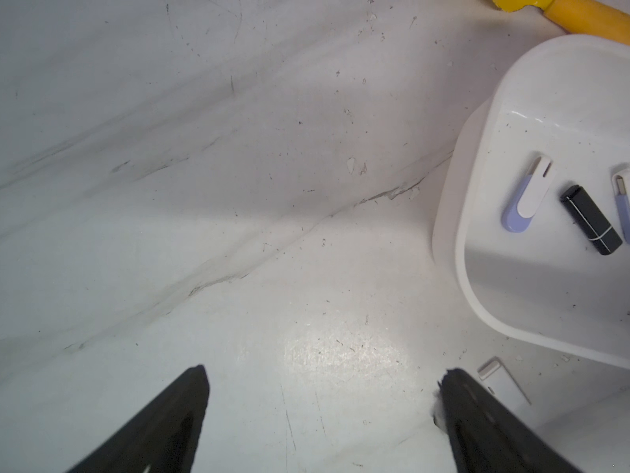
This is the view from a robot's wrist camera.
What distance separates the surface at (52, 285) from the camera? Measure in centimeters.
around 22.4 cm

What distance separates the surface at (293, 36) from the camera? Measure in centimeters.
around 20.5 cm

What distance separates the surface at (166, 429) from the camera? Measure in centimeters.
around 7.5 cm

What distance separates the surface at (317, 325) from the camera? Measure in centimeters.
around 21.8 cm

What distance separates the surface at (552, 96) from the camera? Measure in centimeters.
around 17.9 cm

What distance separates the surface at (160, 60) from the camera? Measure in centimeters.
around 21.0 cm

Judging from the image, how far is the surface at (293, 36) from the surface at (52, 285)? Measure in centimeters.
around 26.6 cm

